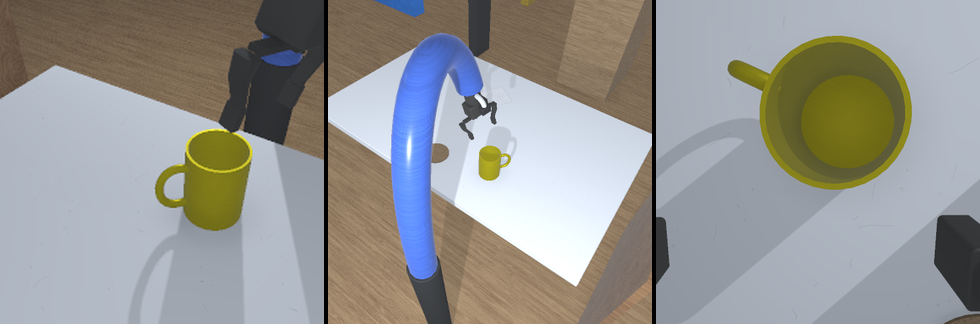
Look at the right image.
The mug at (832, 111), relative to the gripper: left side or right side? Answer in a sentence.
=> To center on the mug at (832, 111), the arm must translate right.
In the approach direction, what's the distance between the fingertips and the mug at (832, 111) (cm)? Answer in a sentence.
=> Along the tool axis, the mug at (832, 111) sits beyond the tool tip by 17 centimeters.
